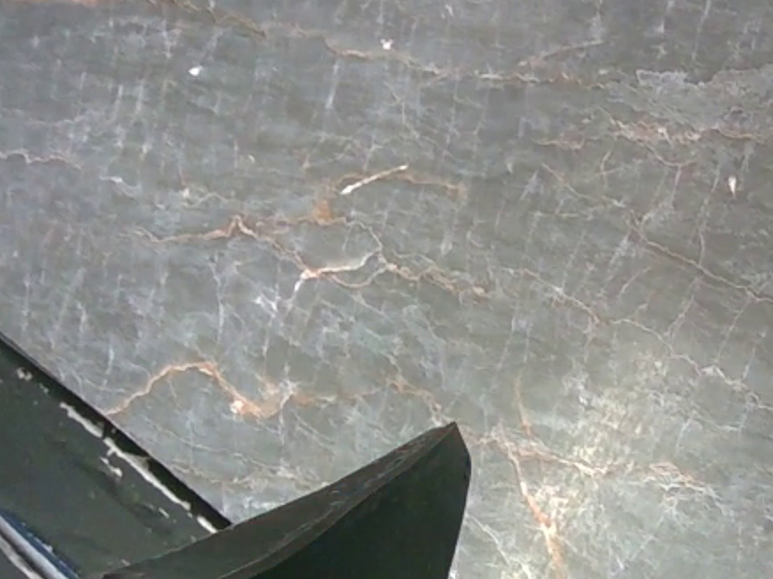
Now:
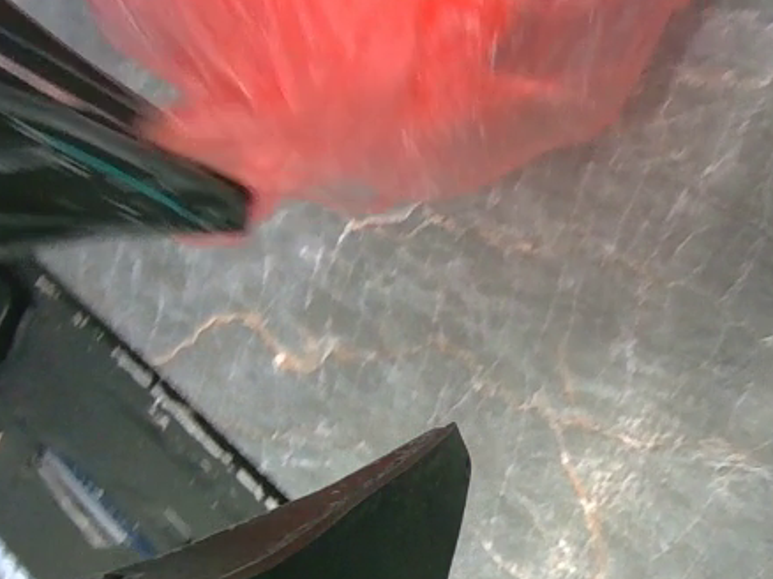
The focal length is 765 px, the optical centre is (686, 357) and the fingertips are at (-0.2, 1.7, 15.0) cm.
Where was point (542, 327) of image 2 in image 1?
[497, 366]
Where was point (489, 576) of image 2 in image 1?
out of view
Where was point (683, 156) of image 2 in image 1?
[624, 204]
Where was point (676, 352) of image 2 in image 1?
[625, 384]
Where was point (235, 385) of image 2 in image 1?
[192, 432]
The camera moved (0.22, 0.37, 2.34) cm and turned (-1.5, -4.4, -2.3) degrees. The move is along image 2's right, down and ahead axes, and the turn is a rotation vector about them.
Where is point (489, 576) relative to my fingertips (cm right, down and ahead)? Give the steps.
Same point in image 1: out of view, so can't triangulate
Depth by eye ≈ 27.8 cm
Right of the camera = (x - centre x) · depth / focal length = (489 - 686) · 27.8 / 765 = -7.2 cm
Down from the camera = (y - centre y) · depth / focal length = (576 - 357) · 27.8 / 765 = 8.0 cm
Offset = (right, down, depth) - fingertips = (-7.2, 8.0, 27.8) - (-0.2, 1.7, 15.0) = (-7.0, 6.3, 12.8) cm
Between the fingers? no
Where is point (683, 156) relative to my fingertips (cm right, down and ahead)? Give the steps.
Same point in image 1: (624, 204)
Lens distortion: small
Corrected for the turn = (624, 204) rotated by (1.5, 4.4, 2.3) degrees = (689, 182)
Parallax in y = 182 - 156 = 26 px
Pixels from centre = 182 - 357 = -175 px
Depth = (focal length · move down - pixels from centre · move ahead) / parallax = (765 · 0.37 - (-175) · 2.34) / 26 = (283.05 - (-409.5)) / 26 = 692.55 / 26 = 26.6 cm
Right of the camera = (x - centre x) · depth / focal length = (683 - 686) · 26.6 / 765 = -0.1 cm
Down from the camera = (y - centre y) · depth / focal length = (156 - 357) · 26.6 / 765 = -7.0 cm
Offset = (right, down, depth) - fingertips = (-0.1, -7.0, 26.6) - (-0.2, 1.7, 15.0) = (0.1, -8.7, 11.6) cm
Between the fingers? no
